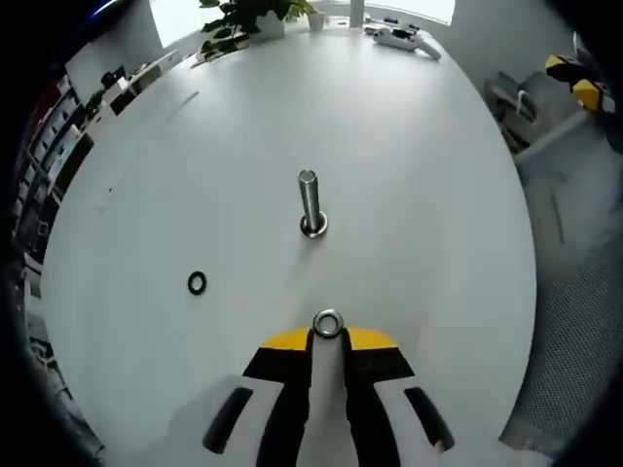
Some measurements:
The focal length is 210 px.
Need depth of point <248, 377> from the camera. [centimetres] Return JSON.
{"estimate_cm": 6.1}

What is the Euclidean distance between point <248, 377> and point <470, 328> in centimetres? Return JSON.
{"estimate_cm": 15.8}

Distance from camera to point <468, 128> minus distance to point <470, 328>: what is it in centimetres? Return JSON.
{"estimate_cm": 9.6}

